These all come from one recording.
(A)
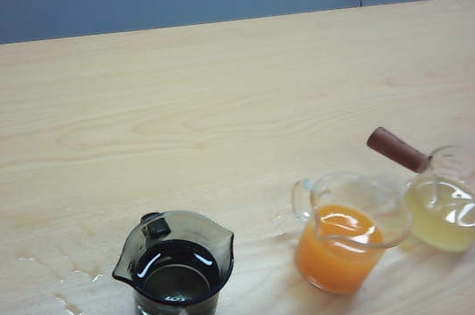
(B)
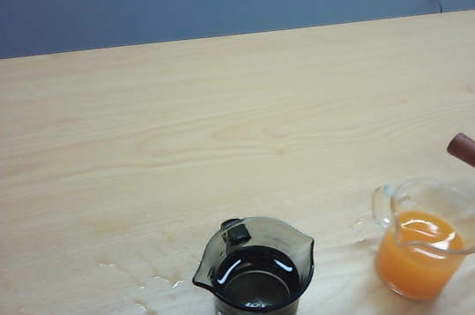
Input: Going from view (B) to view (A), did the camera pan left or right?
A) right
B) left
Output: A
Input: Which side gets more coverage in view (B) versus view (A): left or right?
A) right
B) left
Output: B
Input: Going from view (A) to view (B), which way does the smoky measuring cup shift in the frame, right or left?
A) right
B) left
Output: A
